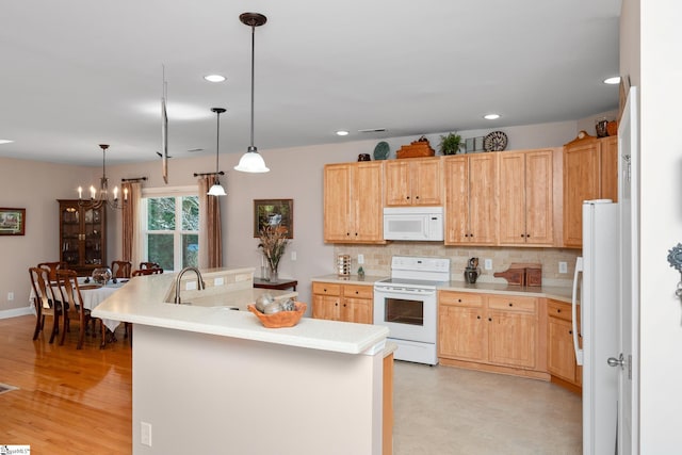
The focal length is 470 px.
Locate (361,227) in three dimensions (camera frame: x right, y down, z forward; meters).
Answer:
(0.25, 0.00, 5.69)

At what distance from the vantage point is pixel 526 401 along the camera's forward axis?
406 cm

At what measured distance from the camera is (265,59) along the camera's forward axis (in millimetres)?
3121

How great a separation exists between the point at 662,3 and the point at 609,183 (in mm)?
2790

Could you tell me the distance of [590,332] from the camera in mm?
2510

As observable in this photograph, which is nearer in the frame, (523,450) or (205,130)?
(523,450)

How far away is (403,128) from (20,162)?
6.41 m

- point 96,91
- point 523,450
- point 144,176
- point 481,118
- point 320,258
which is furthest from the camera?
point 144,176

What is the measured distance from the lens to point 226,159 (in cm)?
726

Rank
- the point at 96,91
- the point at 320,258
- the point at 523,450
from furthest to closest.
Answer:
the point at 320,258, the point at 96,91, the point at 523,450

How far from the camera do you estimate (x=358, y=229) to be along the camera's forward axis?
571 cm

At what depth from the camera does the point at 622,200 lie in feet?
7.11

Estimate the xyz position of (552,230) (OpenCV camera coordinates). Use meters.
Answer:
(2.09, 0.03, 4.67)

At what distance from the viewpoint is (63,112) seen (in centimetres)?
457

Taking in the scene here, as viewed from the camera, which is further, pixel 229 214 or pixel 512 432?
pixel 229 214

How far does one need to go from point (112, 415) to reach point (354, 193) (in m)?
3.37

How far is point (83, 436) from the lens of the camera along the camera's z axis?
3383 millimetres

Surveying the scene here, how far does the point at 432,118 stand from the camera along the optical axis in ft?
15.9

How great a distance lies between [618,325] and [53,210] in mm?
8655

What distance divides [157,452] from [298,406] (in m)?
1.02

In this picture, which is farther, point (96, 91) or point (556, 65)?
point (96, 91)

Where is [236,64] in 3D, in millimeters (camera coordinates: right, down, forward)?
(-715, -1111, 3225)

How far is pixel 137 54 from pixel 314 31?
121cm
